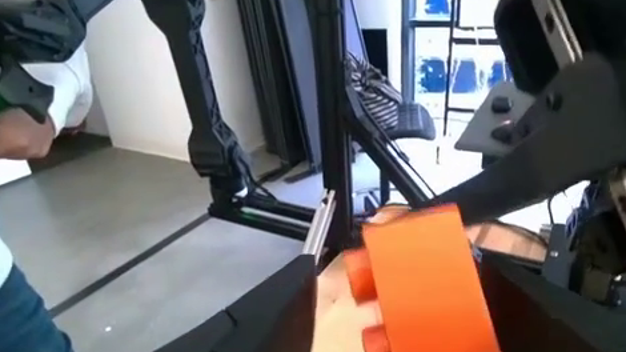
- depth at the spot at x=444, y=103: 348 centimeters
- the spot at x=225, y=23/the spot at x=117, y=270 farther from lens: the spot at x=225, y=23
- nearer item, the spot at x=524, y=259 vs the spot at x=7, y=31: the spot at x=7, y=31
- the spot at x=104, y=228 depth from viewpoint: 266 centimeters
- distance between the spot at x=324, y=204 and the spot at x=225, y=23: 245 centimeters
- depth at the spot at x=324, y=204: 65 centimeters
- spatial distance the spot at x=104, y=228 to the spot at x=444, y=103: 259 centimeters
